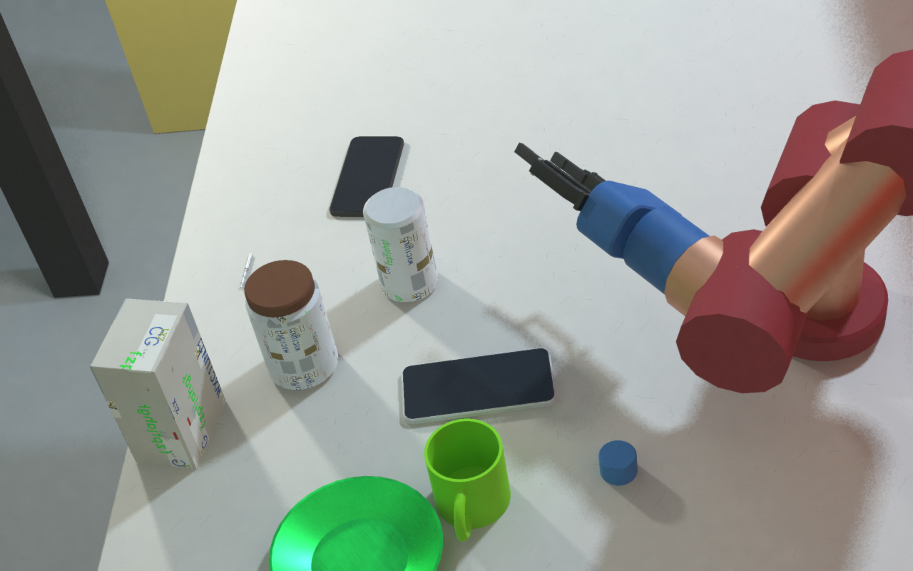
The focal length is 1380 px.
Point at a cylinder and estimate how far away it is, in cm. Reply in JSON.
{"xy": [618, 462], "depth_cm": 133.1}
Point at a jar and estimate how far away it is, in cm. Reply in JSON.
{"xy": [290, 324], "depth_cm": 140.8}
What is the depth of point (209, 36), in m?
3.051
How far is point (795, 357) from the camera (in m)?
1.428
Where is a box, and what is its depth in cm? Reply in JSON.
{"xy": [159, 382], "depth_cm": 133.1}
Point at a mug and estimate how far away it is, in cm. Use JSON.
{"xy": [466, 460], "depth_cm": 137.2}
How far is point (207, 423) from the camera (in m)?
1.446
